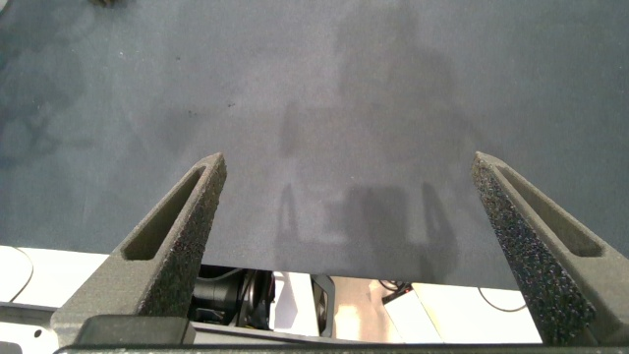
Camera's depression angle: 83°
